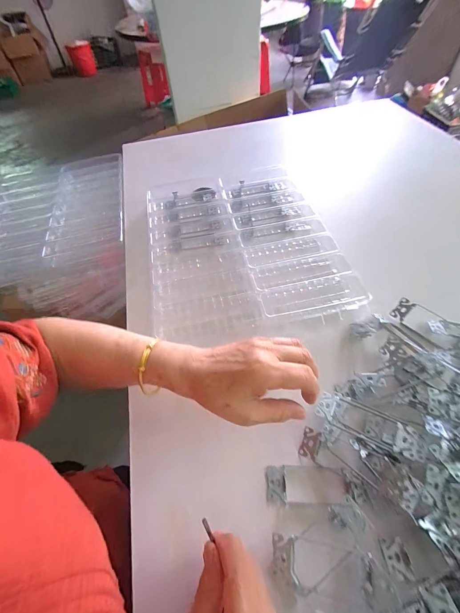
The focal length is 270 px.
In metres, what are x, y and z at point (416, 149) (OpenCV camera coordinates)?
(0.521, -0.437, 0.757)

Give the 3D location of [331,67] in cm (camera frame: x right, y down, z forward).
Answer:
(78.6, -185.8, 210.9)

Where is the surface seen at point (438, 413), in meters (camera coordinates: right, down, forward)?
(0.238, 0.122, 0.310)

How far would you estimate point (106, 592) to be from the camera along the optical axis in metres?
0.20

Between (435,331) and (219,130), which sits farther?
(219,130)

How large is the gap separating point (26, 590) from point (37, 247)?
60.8 centimetres

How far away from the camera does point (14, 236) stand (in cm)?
63.7

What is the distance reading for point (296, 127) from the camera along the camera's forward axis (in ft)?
2.84

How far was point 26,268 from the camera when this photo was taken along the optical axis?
584 millimetres

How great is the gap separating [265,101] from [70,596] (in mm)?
1785

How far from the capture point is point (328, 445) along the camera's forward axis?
0.32 m

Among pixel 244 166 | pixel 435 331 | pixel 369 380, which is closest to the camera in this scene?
pixel 369 380

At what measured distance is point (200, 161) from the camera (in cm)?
88.7

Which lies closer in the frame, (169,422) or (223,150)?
(169,422)

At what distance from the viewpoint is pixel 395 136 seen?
78.2 centimetres

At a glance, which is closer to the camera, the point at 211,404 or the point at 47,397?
the point at 211,404

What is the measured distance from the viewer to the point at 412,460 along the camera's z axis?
28.3cm

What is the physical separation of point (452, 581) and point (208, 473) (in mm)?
246

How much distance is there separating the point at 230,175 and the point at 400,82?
6.532 ft

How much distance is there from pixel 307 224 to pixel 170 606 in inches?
22.78

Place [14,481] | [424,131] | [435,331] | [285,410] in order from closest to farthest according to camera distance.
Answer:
1. [14,481]
2. [285,410]
3. [435,331]
4. [424,131]

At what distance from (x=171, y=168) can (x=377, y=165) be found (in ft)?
2.14

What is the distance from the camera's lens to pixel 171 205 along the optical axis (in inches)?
24.45
